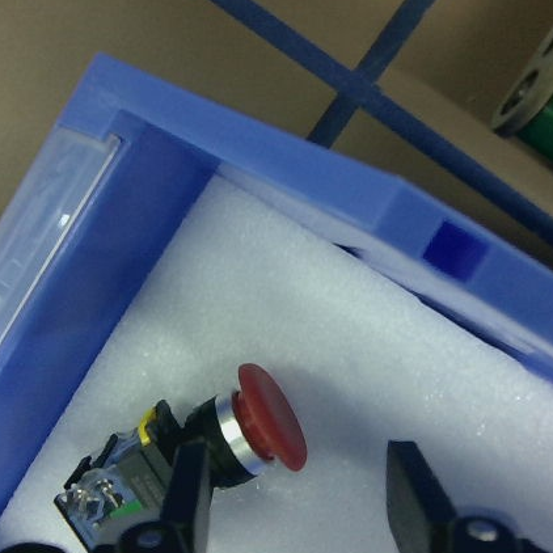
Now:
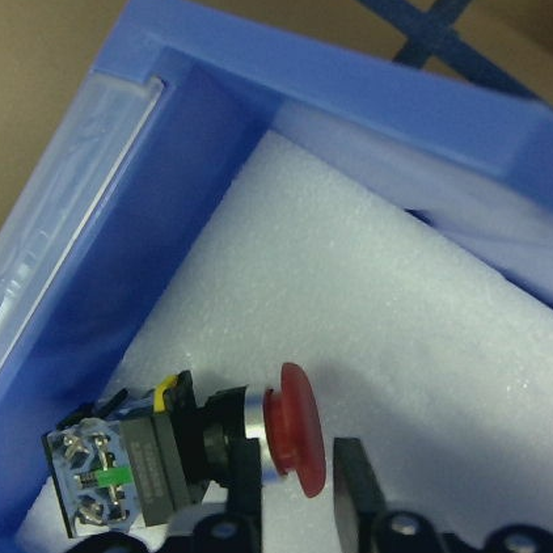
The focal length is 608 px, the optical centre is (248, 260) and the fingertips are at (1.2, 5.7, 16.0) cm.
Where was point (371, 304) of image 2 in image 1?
[306, 326]
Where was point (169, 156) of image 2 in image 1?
[127, 200]
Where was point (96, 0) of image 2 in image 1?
[61, 57]
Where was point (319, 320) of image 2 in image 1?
[261, 341]
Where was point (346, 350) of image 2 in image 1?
[286, 366]
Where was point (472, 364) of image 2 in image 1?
[395, 377]
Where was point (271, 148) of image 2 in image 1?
[218, 190]
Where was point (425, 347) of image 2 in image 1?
[353, 364]
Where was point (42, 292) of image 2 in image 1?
[12, 320]
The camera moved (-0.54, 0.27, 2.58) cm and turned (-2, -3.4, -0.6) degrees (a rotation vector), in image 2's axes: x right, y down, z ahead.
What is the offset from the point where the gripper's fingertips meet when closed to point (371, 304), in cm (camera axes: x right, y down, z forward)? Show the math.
Match in image 1: (306, 326)
Lens distortion: small
With the camera's turn undone = (306, 326) rotated by (2, 3.4, 0.6) degrees = (342, 306)
Parallax in x = 342 - 371 = -29 px
Pixels from centre = 342 - 248 = 94 px
Depth = (focal length × move right - pixels from centre × move ahead) / parallax = (608 × (-0.54) - 94 × 2.58) / (-29) = (-328.32 - 242.52) / (-29) = -570.84 / (-29) = 19.7 cm
Right of the camera = (x - centre x) × depth / focal length = (371 - 248) × 19.7 / 608 = 4.0 cm
Down from the camera = (y - centre y) × depth / focal length = (304 - 260) × 19.7 / 608 = 1.4 cm
From the fingertips = (right, down, depth) - fingertips = (4.0, 1.4, 19.7) - (1.2, 5.7, 16.0) = (2.8, -4.3, 3.7) cm
Between the fingers? no
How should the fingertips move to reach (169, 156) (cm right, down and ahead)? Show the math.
Match in image 1: (127, 200)
Lens distortion: small
With the camera's turn undone = (127, 200) rotated by (2, 3.4, 0.6) degrees = (164, 178)
Parallax in y = 178 - 156 = 22 px
Pixels from centre = 178 - 260 = -82 px
Depth = (focal length × move down - pixels from centre × move ahead) / parallax = (608 × 0.27 - (-82) × 2.58) / 22 = (164.16 - (-211.56)) / 22 = 375.72 / 22 = 17.1 cm
Right of the camera = (x - centre x) × depth / focal length = (169 - 248) × 17.1 / 608 = -2.2 cm
Down from the camera = (y - centre y) × depth / focal length = (156 - 260) × 17.1 / 608 = -2.9 cm
From the fingertips = (right, down, depth) - fingertips = (-2.2, -2.9, 17.1) - (1.2, 5.7, 16.0) = (-3.4, -8.6, 1.1) cm
Between the fingers? no
